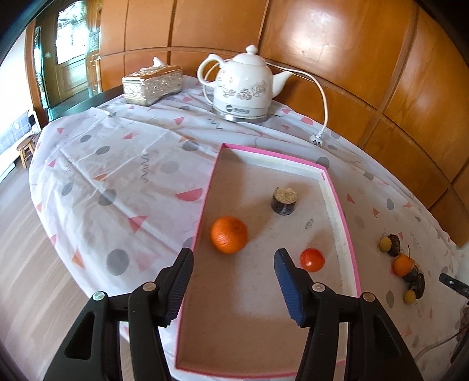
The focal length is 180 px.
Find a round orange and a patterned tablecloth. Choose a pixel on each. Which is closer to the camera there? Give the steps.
Round orange: pixel (229, 234), depth ≈ 17.2 cm
Patterned tablecloth: pixel (117, 176), depth ≈ 24.2 cm
Depths: 17.2 < 24.2
Closer to the camera: round orange
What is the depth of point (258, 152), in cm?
28.5
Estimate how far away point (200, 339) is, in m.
0.132
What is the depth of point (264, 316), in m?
0.155
